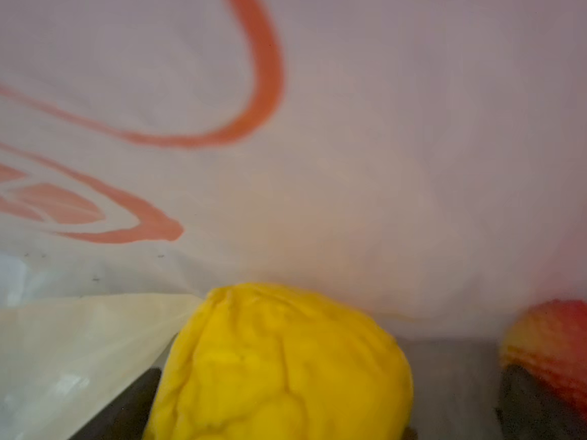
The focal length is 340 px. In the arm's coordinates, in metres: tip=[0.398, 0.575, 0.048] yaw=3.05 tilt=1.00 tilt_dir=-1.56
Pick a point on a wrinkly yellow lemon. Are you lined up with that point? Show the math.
Wrinkly yellow lemon: pixel (280, 415)
Where the gripper would land if lowered vertically: (328, 391)
Error right in the image ~ -0.006 m
Error up in the image ~ -0.006 m
Image right, in the arm's axes = (cos(yaw), sin(yaw)) = (cos(3.05), sin(3.05)) = (-0.996, 0.091)
Image up, in the arm's axes = (-sin(yaw), cos(yaw)) = (-0.091, -0.996)
Move = error right * image right + error up * image up = -0.006 * (-0.996, 0.091) + (-0.006) * (-0.091, -0.996) = (0.007, 0.005) m
Goal = tip + move = (0.398, 0.575) + (0.007, 0.005) = (0.405, 0.580) m
Distance to move = sqrt(0.007**2 + 0.005**2) = 0.009 m
Lined up (within 0.02 m)? 0.009 < 0.02, so yes
